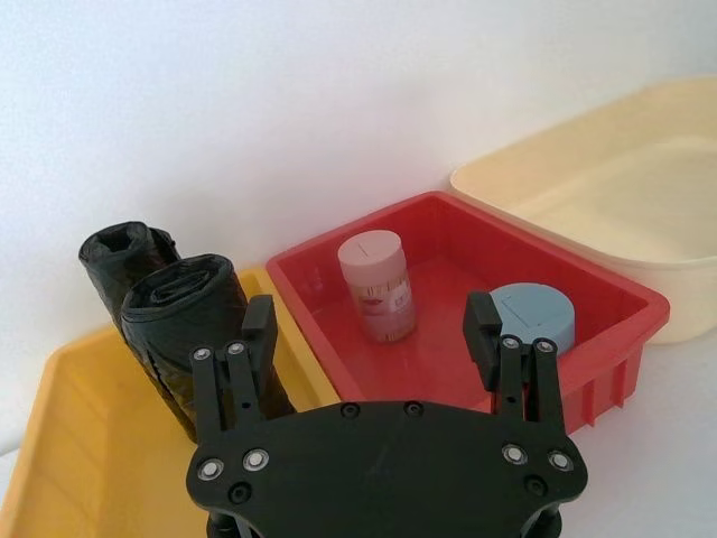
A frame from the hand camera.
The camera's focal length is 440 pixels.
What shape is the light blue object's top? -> round
Find the distance between the yellow bin at pixel (67, 450) and the camera. Measure in inches. Digits only. -> 11.9
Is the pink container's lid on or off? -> on
Estimate the distance between the camera and the point at (316, 390). Measure in inches. Digits only. -> 10.0
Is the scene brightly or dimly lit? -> brightly lit
